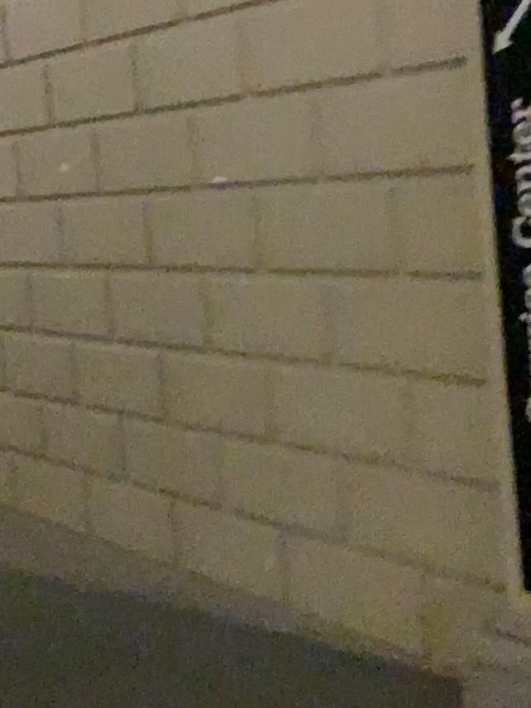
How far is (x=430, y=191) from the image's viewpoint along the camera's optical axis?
356 centimetres

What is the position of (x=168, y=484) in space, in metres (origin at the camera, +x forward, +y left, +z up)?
(4.82, 0.35, -0.47)

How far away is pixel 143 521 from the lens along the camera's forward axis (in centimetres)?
500

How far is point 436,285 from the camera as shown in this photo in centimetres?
360

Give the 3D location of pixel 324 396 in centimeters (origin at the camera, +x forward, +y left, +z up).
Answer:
(403, -18, -13)

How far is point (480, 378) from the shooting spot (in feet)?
11.6

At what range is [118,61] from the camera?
15.4 ft

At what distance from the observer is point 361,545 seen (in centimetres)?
399

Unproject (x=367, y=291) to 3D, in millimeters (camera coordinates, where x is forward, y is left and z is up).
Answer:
(3803, -294, 181)

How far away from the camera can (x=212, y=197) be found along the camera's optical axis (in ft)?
14.3

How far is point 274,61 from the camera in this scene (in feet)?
13.1

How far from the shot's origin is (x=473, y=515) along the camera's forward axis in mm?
3612
